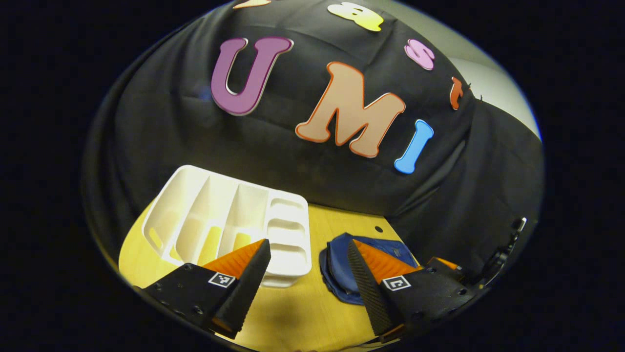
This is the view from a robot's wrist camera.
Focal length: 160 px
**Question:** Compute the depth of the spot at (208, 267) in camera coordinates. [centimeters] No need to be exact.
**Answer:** approximately 7 cm

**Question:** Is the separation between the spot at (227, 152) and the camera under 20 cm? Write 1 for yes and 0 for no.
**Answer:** 0

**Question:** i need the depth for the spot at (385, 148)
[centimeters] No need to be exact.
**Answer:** approximately 55 cm

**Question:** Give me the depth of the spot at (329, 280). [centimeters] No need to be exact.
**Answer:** approximately 34 cm

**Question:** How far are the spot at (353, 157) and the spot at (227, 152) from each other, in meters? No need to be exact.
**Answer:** approximately 0.48 m

